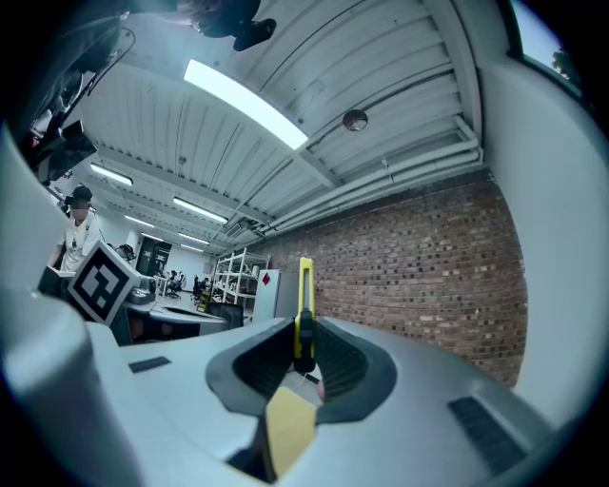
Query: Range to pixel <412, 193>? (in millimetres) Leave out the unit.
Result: 1415
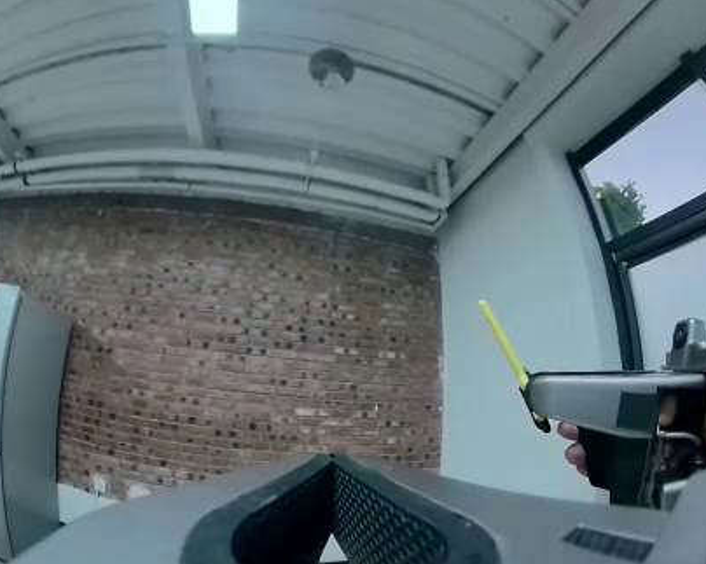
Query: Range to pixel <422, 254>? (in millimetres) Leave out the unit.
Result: 2156
